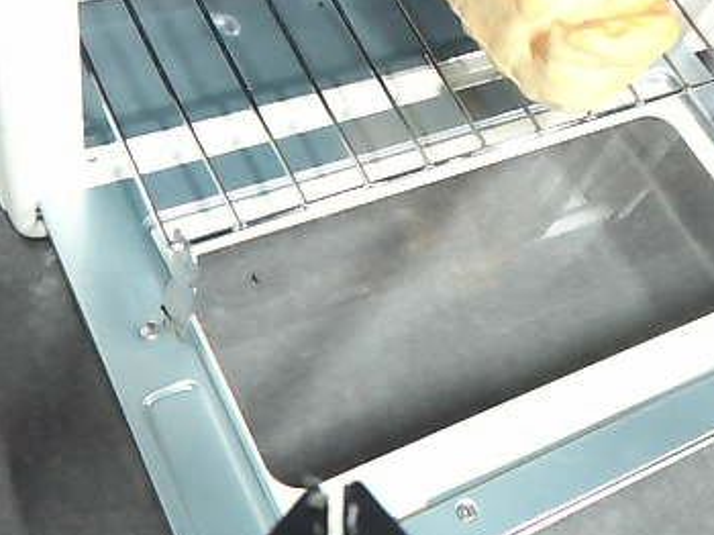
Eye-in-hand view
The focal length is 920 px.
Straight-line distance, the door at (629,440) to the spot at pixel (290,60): 7.8in.
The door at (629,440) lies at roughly 12.2in from the camera.
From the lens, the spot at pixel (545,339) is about 14.7in away.
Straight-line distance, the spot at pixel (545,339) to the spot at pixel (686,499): 3.1in.
